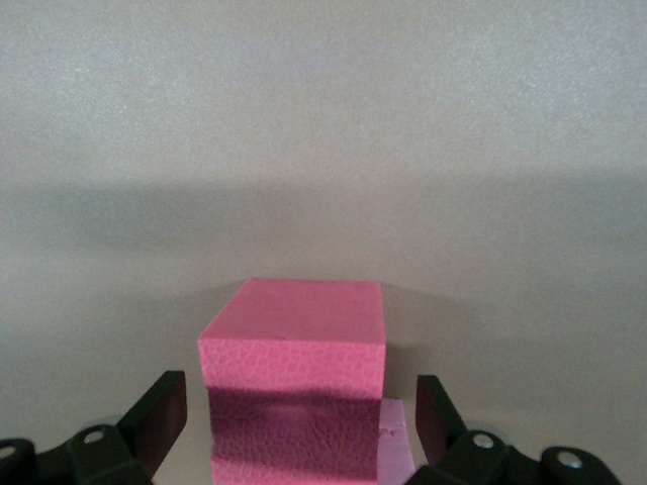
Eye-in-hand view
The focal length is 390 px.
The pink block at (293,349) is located 2.0 in from the end effector's fingertips.
